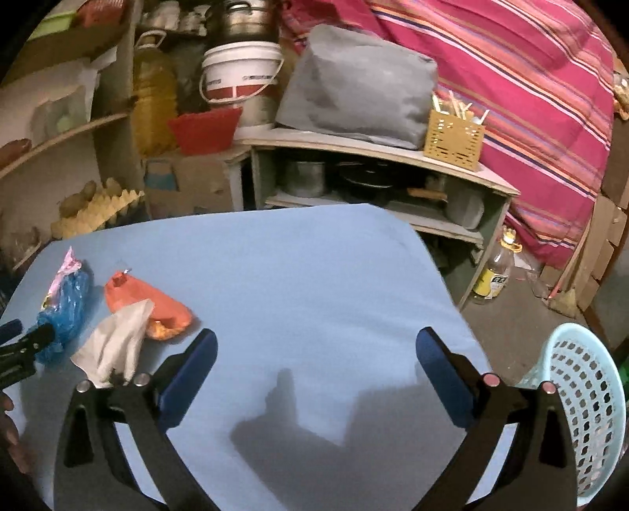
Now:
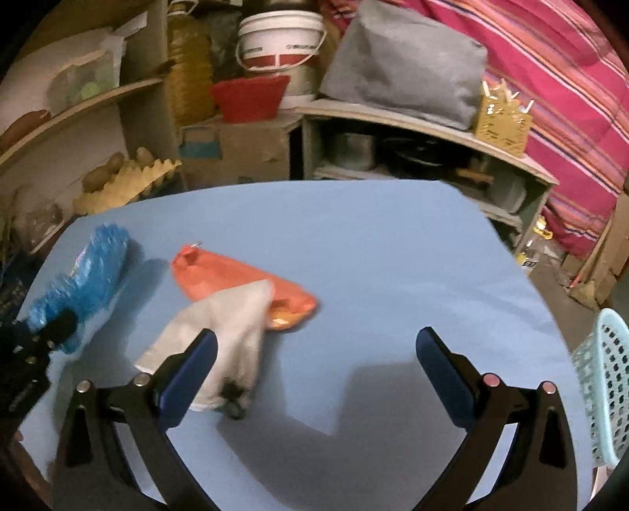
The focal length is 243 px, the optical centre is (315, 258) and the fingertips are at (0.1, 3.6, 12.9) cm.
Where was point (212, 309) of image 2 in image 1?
[115, 319]
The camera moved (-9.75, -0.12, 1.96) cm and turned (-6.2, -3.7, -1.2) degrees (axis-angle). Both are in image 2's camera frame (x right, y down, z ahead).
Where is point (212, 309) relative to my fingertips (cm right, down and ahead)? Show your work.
Match in image 1: (115, 319)
Lens distortion: too large to triangulate
Estimated depth ≈ 15.0 cm
Right of the camera ≈ -6.9 cm
Down from the camera ≈ 3.4 cm
From the fingertips = (right, down, depth) − fingertips = (-6.9, 3.4, 15.0) − (0.1, 3.6, 12.9) = (-7.0, -0.2, 2.1) cm
Between the fingers? no
